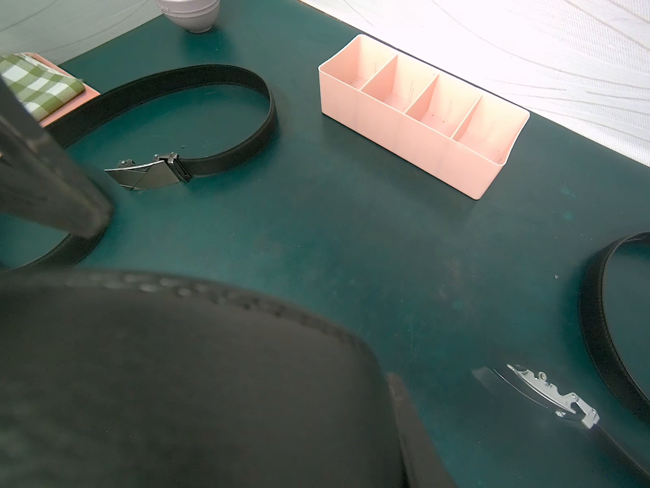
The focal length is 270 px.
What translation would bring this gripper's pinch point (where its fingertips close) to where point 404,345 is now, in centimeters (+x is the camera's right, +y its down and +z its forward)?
(8.2, 5.8, 20.8)

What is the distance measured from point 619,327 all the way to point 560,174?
231 millimetres

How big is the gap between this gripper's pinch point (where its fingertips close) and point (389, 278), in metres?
0.255

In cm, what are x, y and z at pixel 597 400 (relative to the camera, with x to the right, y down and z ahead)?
(29.4, 15.7, 27.0)

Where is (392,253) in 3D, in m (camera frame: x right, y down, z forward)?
(0.091, 0.012, 0.354)

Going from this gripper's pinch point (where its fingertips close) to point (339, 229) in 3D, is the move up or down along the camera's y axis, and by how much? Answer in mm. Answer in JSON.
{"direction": "up", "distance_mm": 69}

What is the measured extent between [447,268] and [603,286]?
177mm

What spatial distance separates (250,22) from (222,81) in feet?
0.673

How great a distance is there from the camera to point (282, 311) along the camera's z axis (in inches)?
2.29

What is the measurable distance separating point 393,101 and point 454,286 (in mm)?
317

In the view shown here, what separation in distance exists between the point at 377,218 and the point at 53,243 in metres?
0.408

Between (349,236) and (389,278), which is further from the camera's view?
(349,236)

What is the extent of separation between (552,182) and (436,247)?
0.783 ft

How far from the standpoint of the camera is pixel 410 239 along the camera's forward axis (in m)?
0.364

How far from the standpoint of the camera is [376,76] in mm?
426

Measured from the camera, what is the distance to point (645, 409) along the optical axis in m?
0.248

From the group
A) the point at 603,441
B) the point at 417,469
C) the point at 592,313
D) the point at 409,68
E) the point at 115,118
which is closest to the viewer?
the point at 417,469

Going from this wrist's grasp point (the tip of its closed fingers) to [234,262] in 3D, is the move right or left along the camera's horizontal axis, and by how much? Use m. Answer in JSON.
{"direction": "left", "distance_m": 0.120}

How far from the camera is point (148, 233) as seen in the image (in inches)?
14.70

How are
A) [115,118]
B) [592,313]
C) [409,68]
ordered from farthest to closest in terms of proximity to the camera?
[115,118] → [409,68] → [592,313]

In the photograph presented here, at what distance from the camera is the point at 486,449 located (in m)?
0.258

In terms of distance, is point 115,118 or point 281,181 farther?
point 115,118

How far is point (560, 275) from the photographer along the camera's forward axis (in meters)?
0.334

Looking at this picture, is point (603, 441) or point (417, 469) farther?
point (603, 441)

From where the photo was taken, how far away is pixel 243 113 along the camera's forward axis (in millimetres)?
475

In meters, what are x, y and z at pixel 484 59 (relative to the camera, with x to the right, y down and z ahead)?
(0.299, -0.321, 0.479)

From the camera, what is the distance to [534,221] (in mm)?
372
